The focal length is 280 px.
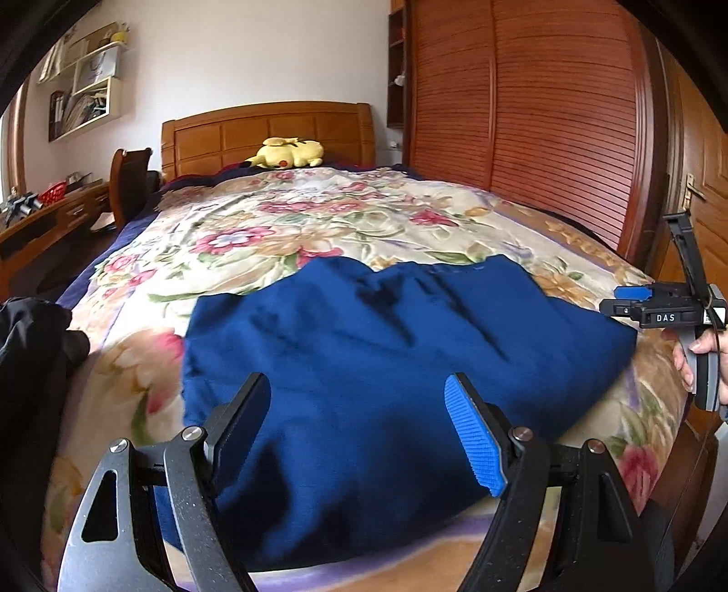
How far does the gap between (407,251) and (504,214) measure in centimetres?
41.2

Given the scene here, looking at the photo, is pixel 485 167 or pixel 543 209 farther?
pixel 485 167

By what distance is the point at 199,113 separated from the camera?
1.252 m

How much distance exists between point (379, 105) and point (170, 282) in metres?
1.939

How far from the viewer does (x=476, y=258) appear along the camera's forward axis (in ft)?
1.636

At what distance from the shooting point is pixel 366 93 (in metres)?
1.576

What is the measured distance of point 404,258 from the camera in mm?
496

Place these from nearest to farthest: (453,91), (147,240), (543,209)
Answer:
1. (147,240)
2. (543,209)
3. (453,91)

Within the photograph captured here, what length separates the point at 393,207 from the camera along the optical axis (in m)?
0.815

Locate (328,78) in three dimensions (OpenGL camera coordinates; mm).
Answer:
(-192, 1544, -1434)

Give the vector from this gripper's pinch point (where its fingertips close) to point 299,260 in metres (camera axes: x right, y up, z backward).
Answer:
(-0.101, 0.115, -0.353)

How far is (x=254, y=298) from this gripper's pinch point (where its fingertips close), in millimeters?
228

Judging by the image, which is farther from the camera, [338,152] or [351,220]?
[338,152]

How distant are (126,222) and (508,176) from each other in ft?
5.158

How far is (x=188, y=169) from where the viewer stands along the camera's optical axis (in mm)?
1325

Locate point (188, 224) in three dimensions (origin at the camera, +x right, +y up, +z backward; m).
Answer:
(-0.516, 0.249, -0.722)

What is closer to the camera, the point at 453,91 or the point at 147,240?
the point at 147,240

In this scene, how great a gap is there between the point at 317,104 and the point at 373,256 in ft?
5.170

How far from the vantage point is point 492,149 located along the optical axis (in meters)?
0.961

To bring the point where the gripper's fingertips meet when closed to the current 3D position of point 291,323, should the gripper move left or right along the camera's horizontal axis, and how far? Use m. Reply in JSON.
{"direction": "left", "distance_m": 0.065}

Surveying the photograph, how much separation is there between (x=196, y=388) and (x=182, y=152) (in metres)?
1.732

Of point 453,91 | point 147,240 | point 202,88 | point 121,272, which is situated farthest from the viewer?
point 202,88

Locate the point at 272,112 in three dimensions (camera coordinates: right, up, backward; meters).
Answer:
(-0.527, 1.203, -1.389)

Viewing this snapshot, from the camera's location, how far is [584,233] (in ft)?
1.997

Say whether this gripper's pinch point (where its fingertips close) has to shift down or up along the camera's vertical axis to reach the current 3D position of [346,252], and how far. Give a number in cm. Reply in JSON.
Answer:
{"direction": "up", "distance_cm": 13.4}

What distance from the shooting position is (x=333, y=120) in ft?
5.076

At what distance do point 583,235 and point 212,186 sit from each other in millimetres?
1586
